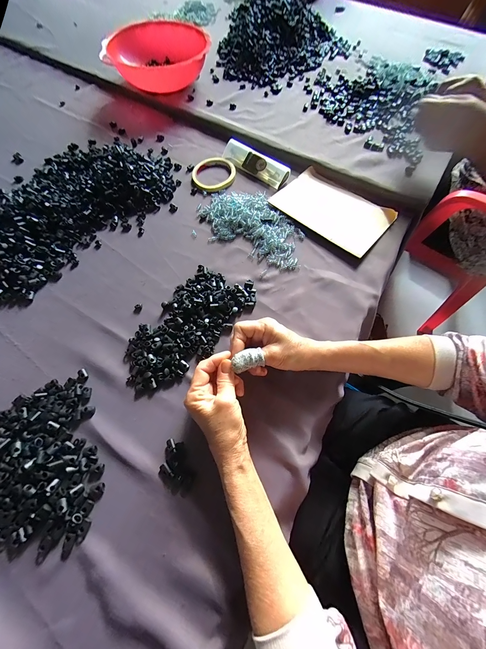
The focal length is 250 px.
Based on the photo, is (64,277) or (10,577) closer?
(10,577)

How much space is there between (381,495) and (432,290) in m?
1.071

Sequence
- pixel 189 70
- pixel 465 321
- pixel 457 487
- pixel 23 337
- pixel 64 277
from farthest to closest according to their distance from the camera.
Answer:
pixel 465 321 → pixel 189 70 → pixel 64 277 → pixel 23 337 → pixel 457 487

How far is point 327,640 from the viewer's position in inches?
8.70

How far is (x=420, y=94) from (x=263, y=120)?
1.369ft

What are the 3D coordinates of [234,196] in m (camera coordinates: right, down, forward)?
(-0.017, -0.253, 0.488)

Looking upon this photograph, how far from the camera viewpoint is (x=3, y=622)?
0.812ft

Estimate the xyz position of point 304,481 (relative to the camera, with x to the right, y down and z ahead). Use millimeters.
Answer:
(76, 195, 307)

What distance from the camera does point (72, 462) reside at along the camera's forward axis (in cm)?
29.9

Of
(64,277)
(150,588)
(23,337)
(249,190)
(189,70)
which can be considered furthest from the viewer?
(189,70)

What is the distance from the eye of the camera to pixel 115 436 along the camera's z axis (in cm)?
31.9

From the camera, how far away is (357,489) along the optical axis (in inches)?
12.75

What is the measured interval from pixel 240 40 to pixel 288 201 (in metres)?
0.556

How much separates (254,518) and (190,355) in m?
0.206

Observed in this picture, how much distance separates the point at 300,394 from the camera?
0.339 meters

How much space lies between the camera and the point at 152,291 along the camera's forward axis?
16.14 inches

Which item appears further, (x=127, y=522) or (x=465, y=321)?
(x=465, y=321)

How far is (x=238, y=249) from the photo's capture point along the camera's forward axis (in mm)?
449

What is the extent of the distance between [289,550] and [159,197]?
58.6 cm

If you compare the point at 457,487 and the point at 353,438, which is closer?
the point at 457,487

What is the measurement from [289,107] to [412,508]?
2.672 ft

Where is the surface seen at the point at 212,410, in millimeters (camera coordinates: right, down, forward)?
(-33, 94, 269)

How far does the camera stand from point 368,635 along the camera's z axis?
0.267 m
